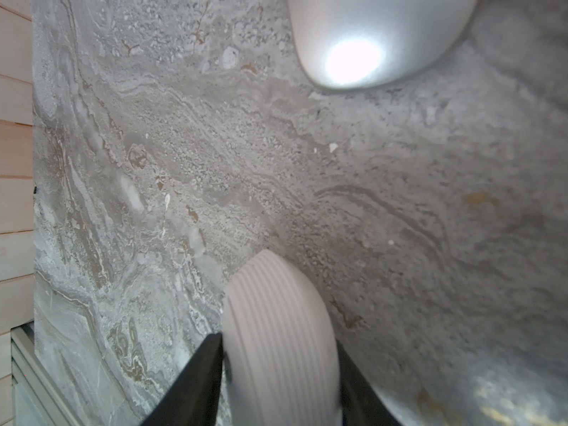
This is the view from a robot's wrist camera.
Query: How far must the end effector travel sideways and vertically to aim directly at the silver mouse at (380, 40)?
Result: 3.4 cm right / 9.9 cm up
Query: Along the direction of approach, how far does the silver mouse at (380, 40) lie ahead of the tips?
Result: 2.9 cm
